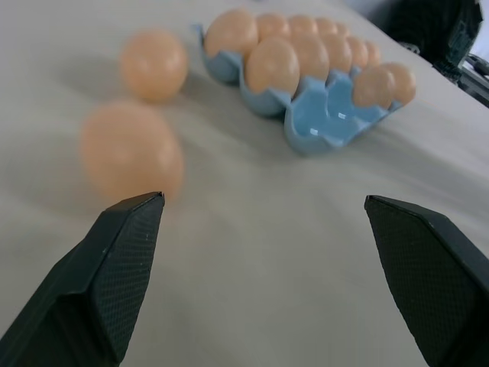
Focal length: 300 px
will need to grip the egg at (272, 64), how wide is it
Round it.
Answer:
4 cm
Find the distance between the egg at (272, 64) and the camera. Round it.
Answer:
21 cm
